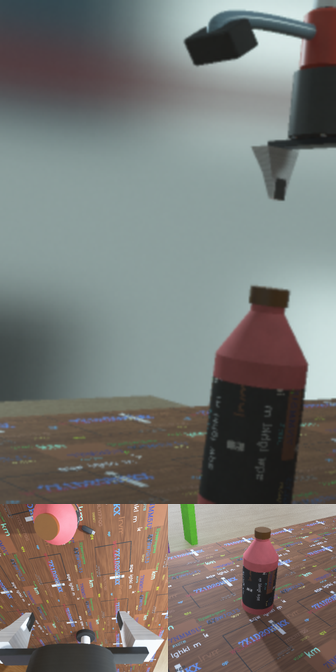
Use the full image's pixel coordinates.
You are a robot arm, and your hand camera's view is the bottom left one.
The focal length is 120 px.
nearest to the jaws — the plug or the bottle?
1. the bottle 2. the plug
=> 1. the bottle
